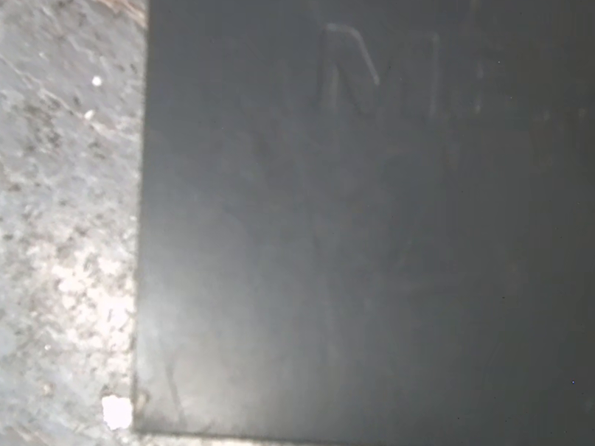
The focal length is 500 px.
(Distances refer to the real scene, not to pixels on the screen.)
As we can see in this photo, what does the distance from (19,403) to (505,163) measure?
0.334ft

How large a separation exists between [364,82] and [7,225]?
76 millimetres

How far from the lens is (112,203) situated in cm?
10.6

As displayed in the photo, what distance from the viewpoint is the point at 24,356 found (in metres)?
0.110

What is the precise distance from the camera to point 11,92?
110 mm

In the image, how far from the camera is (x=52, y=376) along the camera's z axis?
109 millimetres

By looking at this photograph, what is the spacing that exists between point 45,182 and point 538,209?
0.092 meters

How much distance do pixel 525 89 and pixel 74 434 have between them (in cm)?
10.3

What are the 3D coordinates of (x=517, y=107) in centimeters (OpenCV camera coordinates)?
(3.4, -1.7, 7.1)

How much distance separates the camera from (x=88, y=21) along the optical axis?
107mm

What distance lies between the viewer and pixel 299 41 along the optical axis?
79 mm

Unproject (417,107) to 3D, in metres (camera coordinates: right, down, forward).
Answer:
(0.019, -0.017, 0.075)

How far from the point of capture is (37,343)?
0.109 metres

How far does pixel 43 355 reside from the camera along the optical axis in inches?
4.29

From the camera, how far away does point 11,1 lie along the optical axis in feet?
0.360

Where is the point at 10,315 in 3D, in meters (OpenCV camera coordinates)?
(-0.054, 0.017, 0.110)

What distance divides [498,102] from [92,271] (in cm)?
8.1
